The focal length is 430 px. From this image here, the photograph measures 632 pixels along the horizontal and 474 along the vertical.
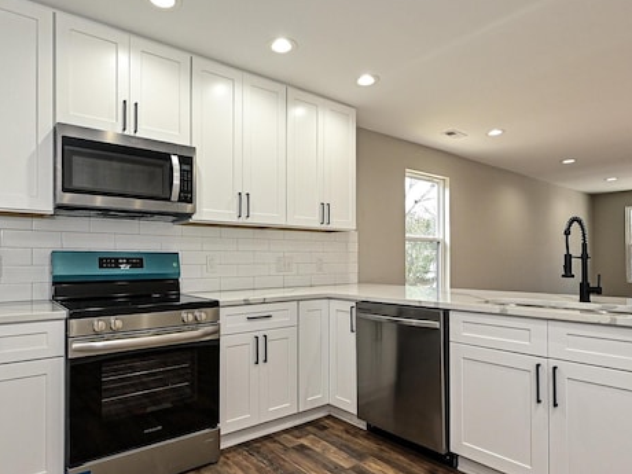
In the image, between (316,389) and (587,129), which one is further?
(587,129)

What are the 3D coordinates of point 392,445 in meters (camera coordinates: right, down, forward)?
(0.46, 1.29, 2.66)

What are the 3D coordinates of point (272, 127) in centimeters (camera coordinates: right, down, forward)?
(-32, -79, 315)

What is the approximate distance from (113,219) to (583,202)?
8848 mm

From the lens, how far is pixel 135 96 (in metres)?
2.46

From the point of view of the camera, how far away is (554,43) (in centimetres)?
274

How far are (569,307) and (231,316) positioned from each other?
5.83 feet

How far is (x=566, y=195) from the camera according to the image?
8.13 m

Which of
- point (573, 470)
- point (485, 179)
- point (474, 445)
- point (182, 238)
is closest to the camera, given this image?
point (573, 470)

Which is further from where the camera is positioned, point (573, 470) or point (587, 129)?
point (587, 129)

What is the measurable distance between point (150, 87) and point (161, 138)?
0.30 m

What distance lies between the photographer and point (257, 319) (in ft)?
8.77

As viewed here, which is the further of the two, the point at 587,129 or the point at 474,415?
the point at 587,129

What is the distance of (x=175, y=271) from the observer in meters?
2.81

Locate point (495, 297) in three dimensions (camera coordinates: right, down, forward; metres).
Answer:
(1.07, 0.37, 2.68)

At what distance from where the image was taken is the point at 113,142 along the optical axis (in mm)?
2271

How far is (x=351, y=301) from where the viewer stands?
293 centimetres

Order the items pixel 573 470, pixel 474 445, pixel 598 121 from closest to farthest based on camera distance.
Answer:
pixel 573 470
pixel 474 445
pixel 598 121

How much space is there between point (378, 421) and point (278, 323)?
2.88ft

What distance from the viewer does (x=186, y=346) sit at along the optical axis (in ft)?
7.34

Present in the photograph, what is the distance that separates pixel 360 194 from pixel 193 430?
2.74 m

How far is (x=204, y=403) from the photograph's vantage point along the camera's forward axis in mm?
2299

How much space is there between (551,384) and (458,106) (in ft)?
8.27
